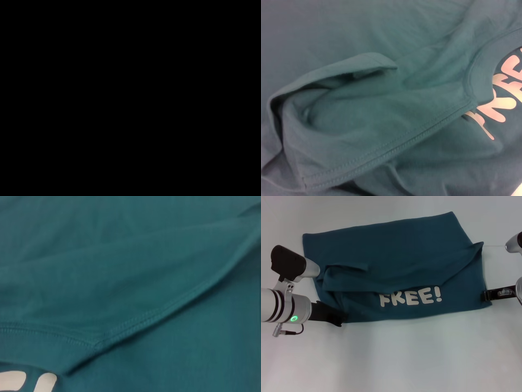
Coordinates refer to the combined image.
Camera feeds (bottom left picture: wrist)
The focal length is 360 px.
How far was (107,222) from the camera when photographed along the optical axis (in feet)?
1.026

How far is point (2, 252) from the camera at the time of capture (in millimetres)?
310

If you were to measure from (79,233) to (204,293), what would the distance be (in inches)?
5.00

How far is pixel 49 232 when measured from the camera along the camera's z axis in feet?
1.032

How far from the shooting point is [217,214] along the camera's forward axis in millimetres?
296

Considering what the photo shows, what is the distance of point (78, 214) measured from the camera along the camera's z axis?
32.5 cm

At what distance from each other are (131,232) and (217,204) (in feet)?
0.250

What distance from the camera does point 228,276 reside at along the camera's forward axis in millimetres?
244

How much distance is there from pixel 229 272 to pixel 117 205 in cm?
12.8

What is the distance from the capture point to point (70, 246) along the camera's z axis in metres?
0.301

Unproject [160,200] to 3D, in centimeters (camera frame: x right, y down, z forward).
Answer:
(2.7, -8.1, 31.7)

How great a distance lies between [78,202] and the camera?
13.14 inches

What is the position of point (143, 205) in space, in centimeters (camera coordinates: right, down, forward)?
(1.2, -7.6, 31.7)

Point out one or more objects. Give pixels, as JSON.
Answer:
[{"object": "blue shirt", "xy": [130, 255]}]

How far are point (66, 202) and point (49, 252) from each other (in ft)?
0.204
